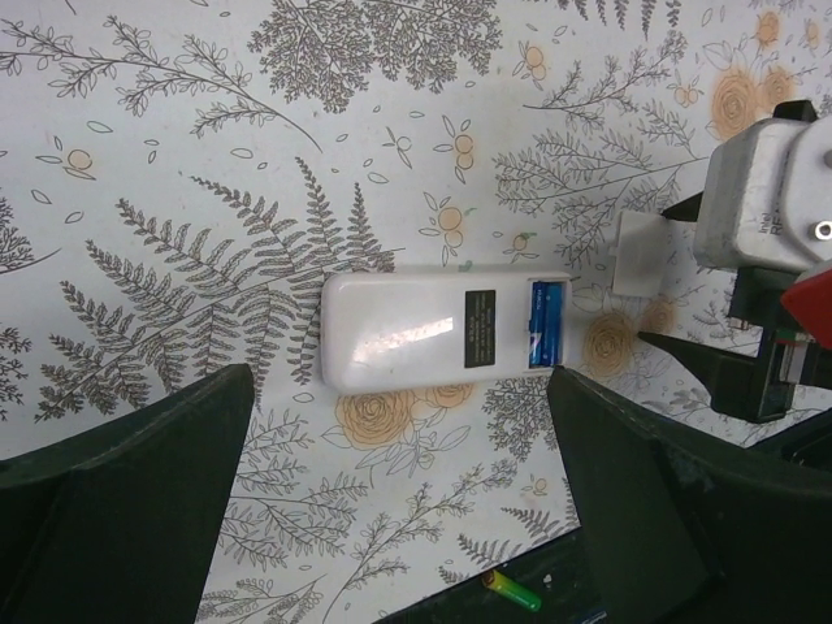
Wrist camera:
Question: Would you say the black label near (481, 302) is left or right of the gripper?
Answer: right

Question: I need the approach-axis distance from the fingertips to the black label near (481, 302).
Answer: 7.9 centimeters

